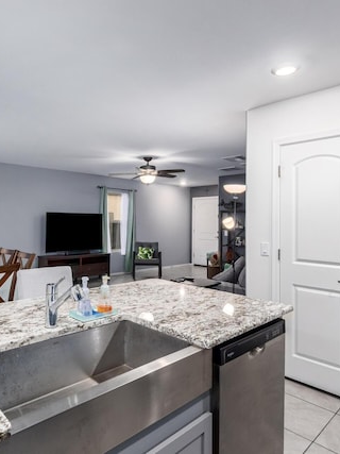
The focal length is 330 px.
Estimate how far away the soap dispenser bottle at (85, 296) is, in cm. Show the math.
Edge pixels: (82, 277), (87, 317)
Physical size ≈ 17.7 cm
Size in the image = √((87 - 82)² + (317 - 277)²) = 40 px
Distance from the camera = focal length × physical size / size in the image = 330 × 17.7 / 40 = 146.0 cm
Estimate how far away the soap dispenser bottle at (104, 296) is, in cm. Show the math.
Edge pixels: (104, 275), (104, 313)
Physical size ≈ 17.6 cm
Size in the image = 313 - 275 = 38 px
Distance from the camera = focal length × physical size / size in the image = 330 × 17.6 / 38 = 152.8 cm
